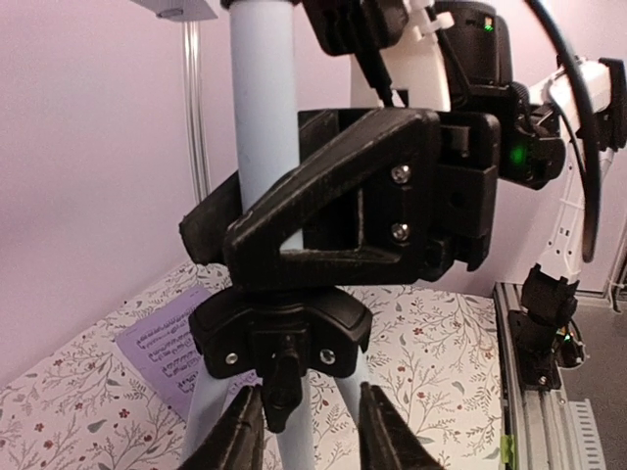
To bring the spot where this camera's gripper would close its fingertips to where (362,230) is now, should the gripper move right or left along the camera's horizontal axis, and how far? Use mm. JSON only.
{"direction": "right", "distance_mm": 19}

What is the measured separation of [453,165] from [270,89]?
0.233ft

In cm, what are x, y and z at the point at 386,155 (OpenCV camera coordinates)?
(2.4, -2.3, 10.0)

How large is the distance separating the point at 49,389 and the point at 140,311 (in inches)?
9.80

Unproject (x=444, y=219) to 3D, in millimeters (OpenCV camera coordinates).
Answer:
(52, -4, 122)

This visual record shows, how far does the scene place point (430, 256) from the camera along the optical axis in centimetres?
12.4

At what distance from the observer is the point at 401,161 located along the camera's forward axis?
0.344 feet

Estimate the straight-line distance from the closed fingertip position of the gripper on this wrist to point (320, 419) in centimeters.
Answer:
34.1

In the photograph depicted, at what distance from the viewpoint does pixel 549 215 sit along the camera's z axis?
0.564m

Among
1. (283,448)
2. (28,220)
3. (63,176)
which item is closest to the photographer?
(283,448)

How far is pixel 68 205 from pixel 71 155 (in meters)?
0.091

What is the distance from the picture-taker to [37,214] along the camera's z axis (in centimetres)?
43.6

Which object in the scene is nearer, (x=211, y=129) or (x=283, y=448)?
(x=283, y=448)

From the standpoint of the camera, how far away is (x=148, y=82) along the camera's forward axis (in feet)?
2.062

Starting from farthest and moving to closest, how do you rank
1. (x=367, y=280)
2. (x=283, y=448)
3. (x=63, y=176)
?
(x=63, y=176) > (x=283, y=448) > (x=367, y=280)

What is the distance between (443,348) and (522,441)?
207 millimetres

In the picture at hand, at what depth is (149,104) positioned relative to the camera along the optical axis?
2.119ft

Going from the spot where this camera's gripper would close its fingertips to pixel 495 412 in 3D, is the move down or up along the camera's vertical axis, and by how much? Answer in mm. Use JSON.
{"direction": "down", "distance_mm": 190}

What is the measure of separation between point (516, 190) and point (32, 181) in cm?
88.6

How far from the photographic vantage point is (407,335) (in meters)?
0.525

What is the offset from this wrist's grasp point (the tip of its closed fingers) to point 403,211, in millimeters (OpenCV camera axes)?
(31, -58, 18)

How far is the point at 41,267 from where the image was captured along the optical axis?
450 mm

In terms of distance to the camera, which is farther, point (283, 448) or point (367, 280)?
point (283, 448)

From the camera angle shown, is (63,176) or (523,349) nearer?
(523,349)

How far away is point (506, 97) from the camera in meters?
0.183

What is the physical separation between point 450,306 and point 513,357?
0.171 metres

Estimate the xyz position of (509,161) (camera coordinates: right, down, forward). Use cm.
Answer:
(13.9, -4.8, 20.1)
